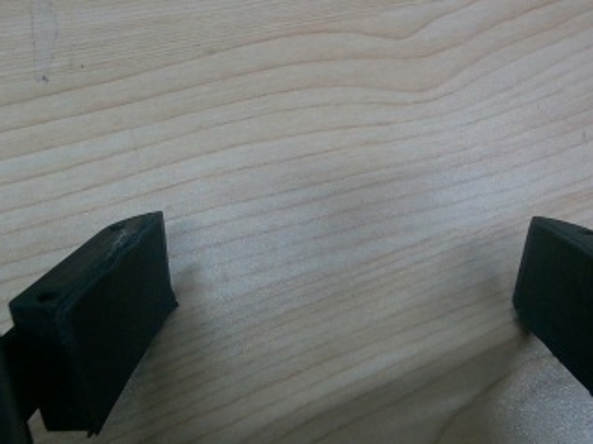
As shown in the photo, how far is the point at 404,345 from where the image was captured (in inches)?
3.72

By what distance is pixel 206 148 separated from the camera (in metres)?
0.120

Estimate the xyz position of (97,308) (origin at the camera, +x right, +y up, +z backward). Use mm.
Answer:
(-31, -14, -64)

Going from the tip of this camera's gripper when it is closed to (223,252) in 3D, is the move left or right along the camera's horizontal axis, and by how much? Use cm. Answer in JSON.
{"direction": "left", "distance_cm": 3.1}

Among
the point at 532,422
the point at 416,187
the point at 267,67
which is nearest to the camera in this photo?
the point at 532,422

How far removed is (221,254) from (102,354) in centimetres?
4.4

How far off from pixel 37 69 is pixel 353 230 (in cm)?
11.8

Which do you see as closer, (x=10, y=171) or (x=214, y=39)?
(x=10, y=171)

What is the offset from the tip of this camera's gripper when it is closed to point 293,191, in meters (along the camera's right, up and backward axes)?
(-0.013, 0.016, 0.000)

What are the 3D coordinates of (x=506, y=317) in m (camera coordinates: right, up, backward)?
(0.052, -0.023, -0.097)

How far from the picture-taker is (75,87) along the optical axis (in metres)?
0.132

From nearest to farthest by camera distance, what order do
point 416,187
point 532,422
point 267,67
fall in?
1. point 532,422
2. point 416,187
3. point 267,67

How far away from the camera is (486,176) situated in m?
0.114

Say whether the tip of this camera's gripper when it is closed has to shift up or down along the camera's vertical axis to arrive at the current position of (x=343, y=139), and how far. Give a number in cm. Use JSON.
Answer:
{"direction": "up", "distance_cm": 3.2}

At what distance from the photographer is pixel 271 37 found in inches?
5.54

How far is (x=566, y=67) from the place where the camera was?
5.23 inches

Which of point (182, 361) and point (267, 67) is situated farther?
point (267, 67)

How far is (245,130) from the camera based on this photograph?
123mm

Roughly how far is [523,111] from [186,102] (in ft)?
0.350

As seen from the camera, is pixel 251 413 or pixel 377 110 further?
pixel 377 110

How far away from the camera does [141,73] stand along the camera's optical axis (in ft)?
0.440

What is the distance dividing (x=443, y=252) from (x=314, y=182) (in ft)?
0.132

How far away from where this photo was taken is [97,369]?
63 mm

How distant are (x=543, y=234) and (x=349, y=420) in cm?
5.6

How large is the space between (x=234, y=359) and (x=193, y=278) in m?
0.023

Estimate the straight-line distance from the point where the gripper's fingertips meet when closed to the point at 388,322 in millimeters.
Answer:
26

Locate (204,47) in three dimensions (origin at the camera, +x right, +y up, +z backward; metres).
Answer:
(-0.032, 0.060, -0.139)
